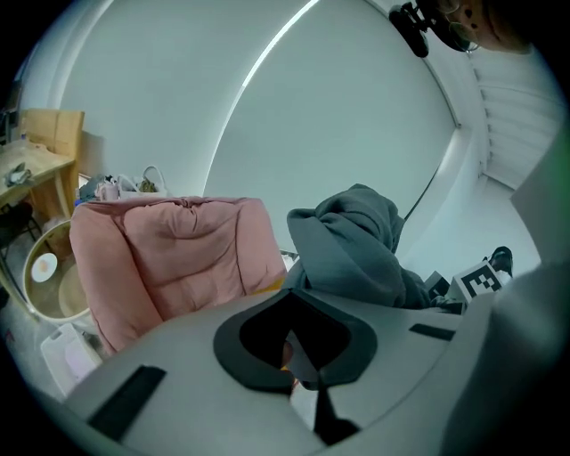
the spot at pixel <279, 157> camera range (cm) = 67
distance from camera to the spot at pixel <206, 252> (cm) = 40
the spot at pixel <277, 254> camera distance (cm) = 59
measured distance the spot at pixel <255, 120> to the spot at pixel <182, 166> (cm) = 47
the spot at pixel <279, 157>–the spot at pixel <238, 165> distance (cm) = 22
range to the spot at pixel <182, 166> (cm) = 60
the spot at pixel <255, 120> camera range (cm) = 55
